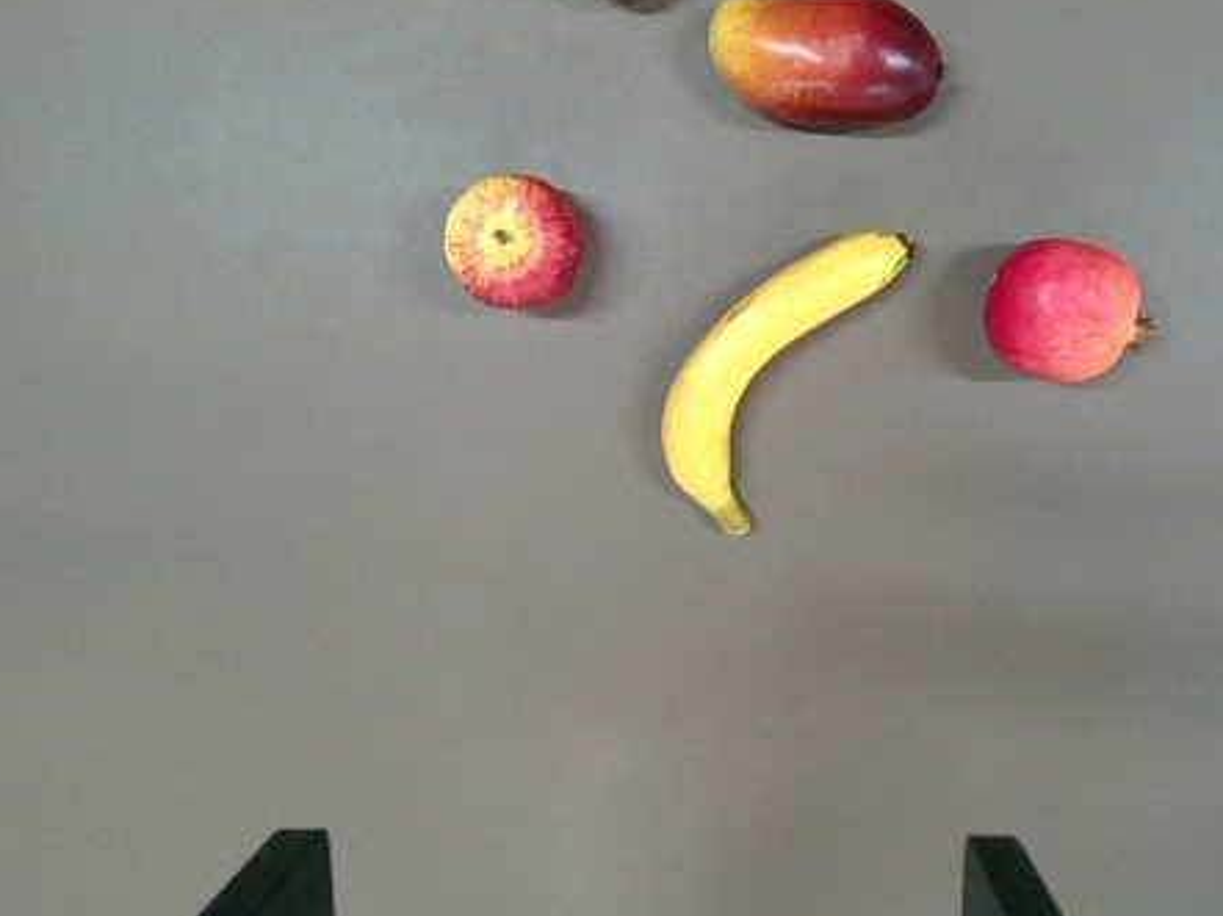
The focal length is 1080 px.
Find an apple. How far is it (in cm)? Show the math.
Pixel: (513, 242)
Edges: (444, 242), (582, 242)
Span in the image = 582 − 444 = 138 px
Actual span ≈ 7.2 cm
Distance from the camera = focal length × actual span / span in the image = 1080 × 7.2 / 138 = 56.3 cm
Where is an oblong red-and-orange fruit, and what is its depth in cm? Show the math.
Pixel: (825, 53)
Edges: (712, 59), (942, 59)
Span in the image = 942 − 712 = 230 px
Actual span ≈ 11.8 cm
Distance from the camera = focal length × actual span / span in the image = 1080 × 11.8 / 230 = 55.4 cm
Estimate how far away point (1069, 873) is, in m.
0.670
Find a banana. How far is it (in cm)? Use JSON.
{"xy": [737, 350], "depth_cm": 58.4}
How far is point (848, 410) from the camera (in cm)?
62.5
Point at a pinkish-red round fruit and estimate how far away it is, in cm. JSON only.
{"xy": [1063, 308], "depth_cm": 54.0}
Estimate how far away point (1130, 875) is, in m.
0.668
